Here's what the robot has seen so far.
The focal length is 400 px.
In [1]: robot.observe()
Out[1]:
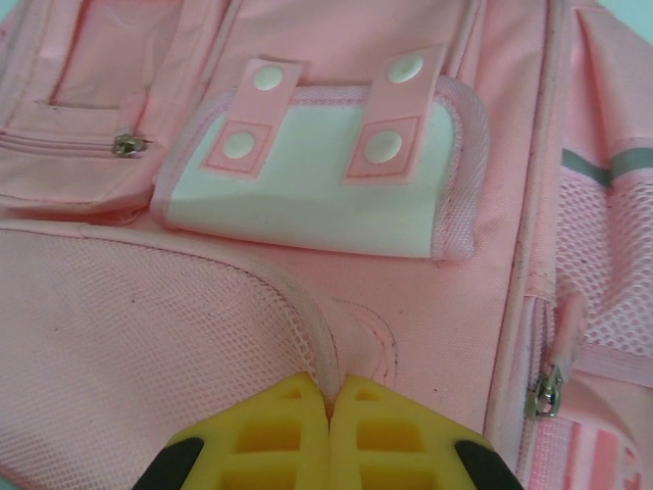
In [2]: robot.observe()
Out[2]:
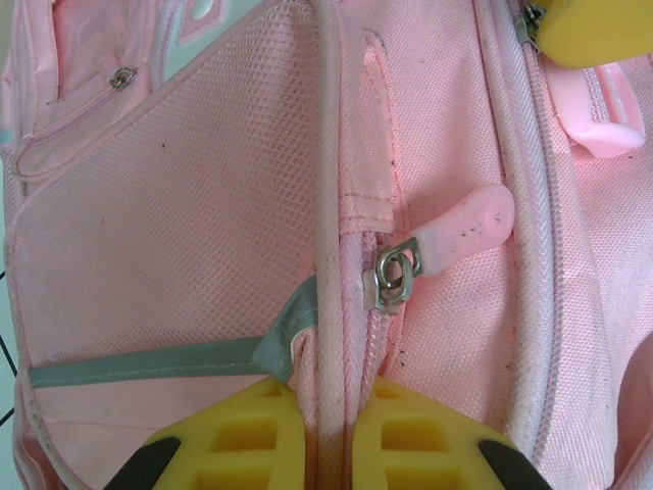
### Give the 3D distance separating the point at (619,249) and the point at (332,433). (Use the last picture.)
Roughly 96 millimetres in a straight line.

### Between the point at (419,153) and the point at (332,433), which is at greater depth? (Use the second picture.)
The point at (419,153).

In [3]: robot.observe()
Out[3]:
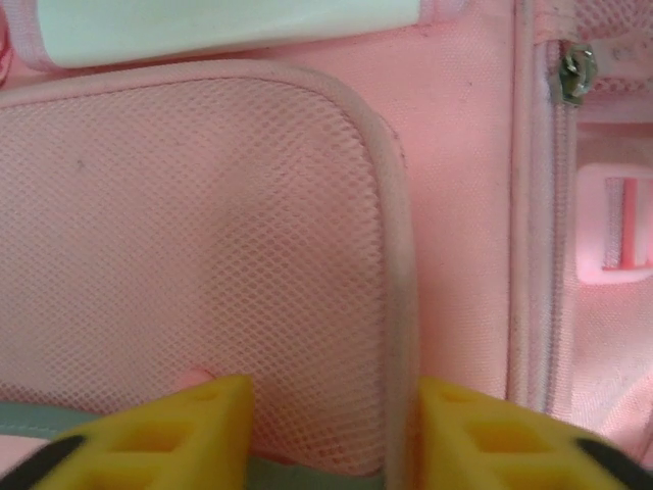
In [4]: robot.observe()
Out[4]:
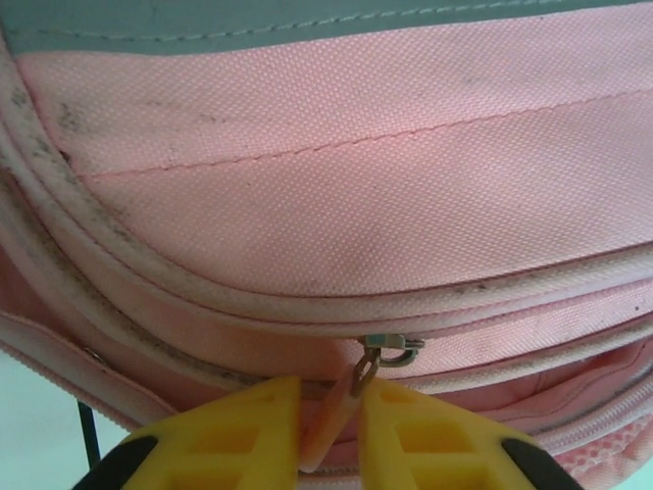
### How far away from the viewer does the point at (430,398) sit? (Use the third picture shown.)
The point at (430,398) sits about 78 millimetres away.

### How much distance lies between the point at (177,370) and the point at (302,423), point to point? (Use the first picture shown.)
Just about 39 millimetres.

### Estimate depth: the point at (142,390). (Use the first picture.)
About 96 millimetres from the camera.

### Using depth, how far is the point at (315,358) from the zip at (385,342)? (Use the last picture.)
Approximately 16 millimetres.

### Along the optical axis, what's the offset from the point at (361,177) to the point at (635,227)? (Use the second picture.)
25 millimetres behind.

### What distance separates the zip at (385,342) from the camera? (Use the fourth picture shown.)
Its depth is about 79 millimetres.

